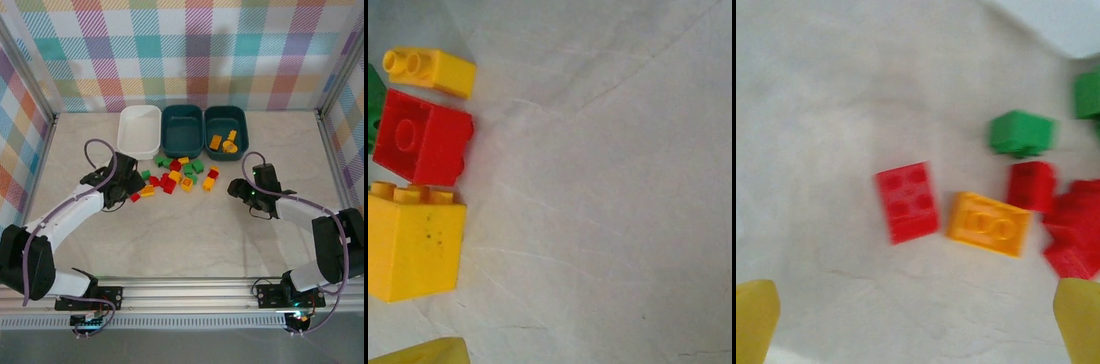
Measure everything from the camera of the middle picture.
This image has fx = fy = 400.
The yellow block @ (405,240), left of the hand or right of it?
left

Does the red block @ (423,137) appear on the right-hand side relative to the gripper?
No

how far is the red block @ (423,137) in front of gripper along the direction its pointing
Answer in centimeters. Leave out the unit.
7.9

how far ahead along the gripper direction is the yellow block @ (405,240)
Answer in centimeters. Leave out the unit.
6.2

